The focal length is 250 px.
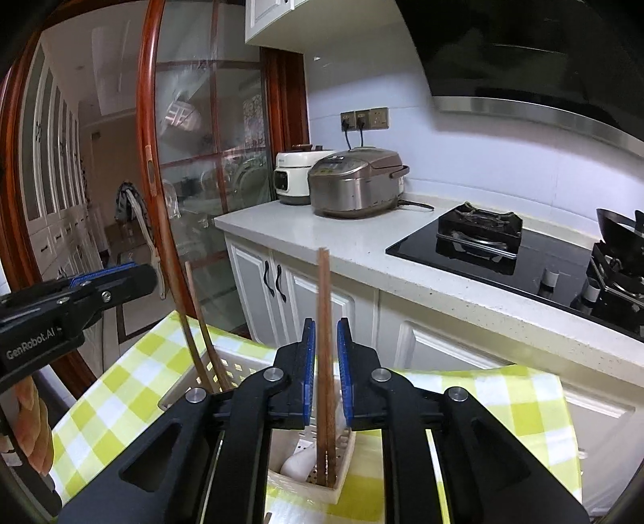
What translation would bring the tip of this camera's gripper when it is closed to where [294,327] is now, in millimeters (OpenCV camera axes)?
(-103, 171, 704)

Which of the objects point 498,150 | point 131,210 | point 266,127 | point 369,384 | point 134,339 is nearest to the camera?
point 369,384

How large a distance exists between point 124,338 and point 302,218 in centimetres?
178.3

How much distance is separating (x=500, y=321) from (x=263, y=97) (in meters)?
1.41

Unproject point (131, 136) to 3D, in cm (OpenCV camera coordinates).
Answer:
(-385.2, -258.5, 330.9)

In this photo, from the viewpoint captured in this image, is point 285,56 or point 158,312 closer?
point 285,56

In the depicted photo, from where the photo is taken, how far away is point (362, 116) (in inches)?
37.70

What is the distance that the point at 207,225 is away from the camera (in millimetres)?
1116

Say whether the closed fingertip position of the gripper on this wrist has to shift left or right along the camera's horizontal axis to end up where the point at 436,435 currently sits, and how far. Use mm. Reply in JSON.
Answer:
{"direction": "right", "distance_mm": 36}

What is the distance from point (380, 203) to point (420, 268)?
1.281ft

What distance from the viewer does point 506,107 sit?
1.592 feet

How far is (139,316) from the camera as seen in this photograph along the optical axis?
5.649 ft

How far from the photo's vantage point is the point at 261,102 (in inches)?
43.63

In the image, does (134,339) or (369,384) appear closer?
(369,384)

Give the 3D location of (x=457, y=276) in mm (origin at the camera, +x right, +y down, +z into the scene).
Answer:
(239, 17, 399)

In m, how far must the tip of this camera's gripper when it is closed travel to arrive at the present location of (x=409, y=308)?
0.36

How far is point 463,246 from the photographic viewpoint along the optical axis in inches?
19.99

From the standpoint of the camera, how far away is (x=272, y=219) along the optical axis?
848mm

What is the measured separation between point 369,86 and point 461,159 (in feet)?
1.68

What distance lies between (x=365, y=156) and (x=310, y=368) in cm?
74.2

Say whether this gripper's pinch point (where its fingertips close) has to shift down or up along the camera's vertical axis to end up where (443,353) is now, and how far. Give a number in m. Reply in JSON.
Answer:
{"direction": "down", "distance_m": 0.134}

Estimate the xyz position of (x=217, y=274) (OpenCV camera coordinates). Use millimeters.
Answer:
(-564, 40, 1232)

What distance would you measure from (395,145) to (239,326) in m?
1.30

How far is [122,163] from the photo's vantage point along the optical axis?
3.40m

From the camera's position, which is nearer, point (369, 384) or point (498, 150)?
point (369, 384)

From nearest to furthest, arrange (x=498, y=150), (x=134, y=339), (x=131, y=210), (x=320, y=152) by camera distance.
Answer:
(x=498, y=150)
(x=320, y=152)
(x=134, y=339)
(x=131, y=210)

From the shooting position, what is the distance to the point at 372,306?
0.53 meters
